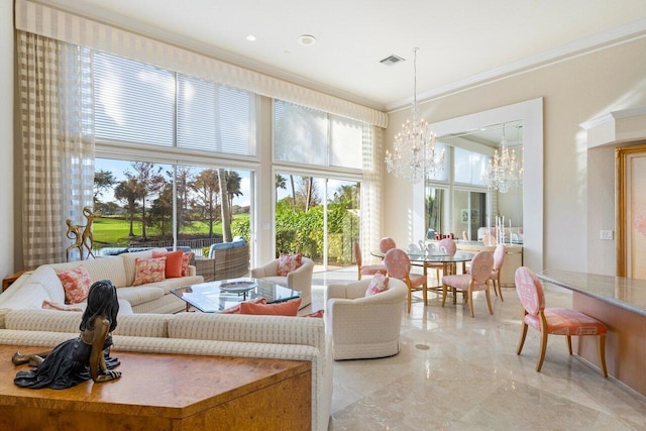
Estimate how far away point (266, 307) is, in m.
2.047
